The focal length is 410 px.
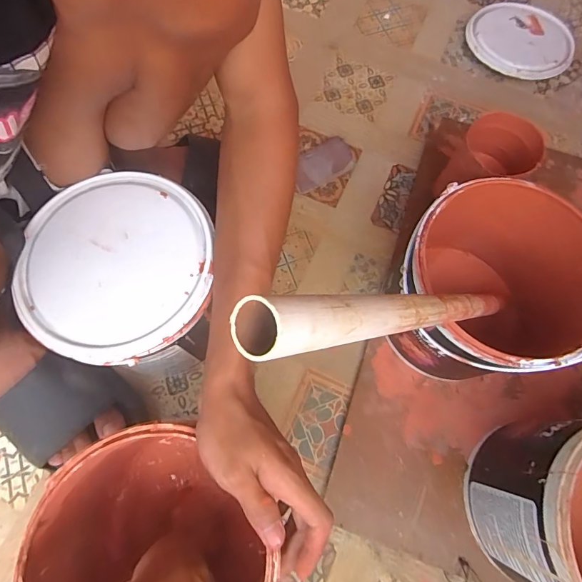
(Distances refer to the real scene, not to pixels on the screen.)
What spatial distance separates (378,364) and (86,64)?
0.434 metres

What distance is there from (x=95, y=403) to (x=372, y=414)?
31.3 centimetres

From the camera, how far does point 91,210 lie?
0.379 metres

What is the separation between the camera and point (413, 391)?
1.681 feet

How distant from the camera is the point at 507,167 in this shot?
473 millimetres

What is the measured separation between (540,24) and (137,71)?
737mm

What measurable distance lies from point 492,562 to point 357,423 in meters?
0.193

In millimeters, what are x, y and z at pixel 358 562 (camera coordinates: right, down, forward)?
(73, 294, 469)

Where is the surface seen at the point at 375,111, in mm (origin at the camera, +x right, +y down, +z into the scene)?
(135, -285, 635)

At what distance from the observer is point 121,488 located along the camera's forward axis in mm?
472

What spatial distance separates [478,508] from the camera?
445mm

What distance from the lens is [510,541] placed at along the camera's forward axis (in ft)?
1.276

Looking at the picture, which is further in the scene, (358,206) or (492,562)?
(358,206)

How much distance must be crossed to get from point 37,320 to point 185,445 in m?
0.219

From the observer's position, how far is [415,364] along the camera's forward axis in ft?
1.671

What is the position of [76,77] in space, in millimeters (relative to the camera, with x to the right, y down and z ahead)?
(-118, -117, 220)

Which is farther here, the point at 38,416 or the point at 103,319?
the point at 38,416

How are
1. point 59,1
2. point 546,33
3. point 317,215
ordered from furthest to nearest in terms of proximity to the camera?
point 546,33
point 317,215
point 59,1

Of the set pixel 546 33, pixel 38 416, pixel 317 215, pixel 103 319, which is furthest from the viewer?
pixel 546 33

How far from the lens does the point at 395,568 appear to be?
1.528ft

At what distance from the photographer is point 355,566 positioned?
1.534 feet

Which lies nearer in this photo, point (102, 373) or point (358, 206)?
point (102, 373)

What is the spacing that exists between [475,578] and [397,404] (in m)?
0.188
